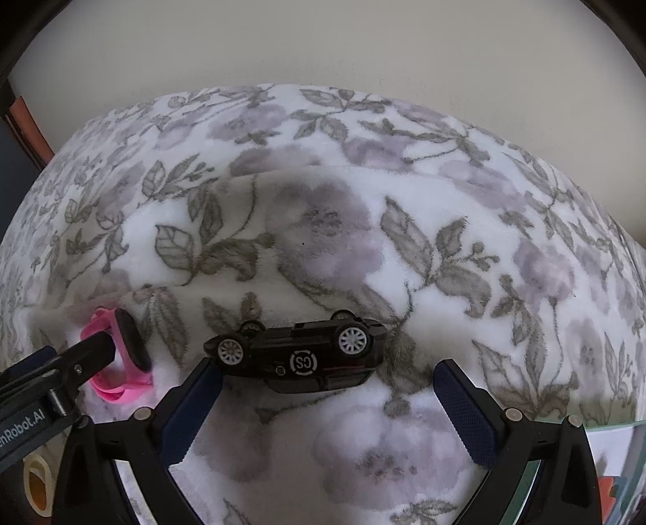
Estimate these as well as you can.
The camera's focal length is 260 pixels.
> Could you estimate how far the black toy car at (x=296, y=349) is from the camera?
about 85mm
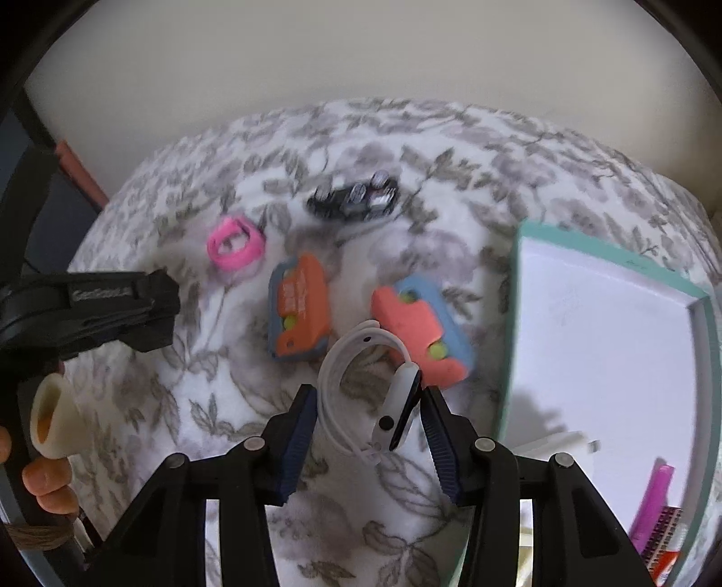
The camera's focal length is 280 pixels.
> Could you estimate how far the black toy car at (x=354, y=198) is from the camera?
about 194mm
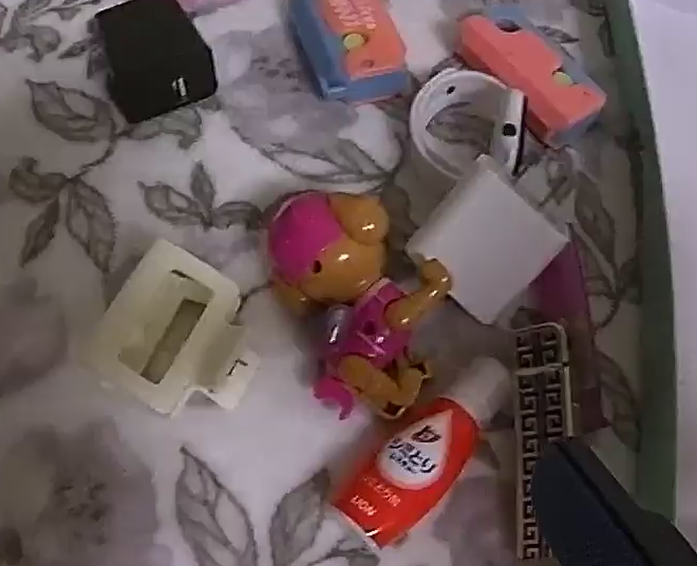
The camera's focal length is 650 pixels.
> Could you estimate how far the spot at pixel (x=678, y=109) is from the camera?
about 288mm
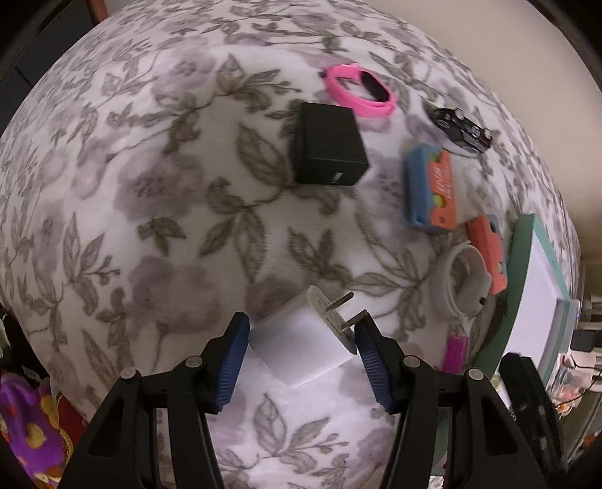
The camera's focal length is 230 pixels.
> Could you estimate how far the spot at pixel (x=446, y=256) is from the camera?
about 145mm
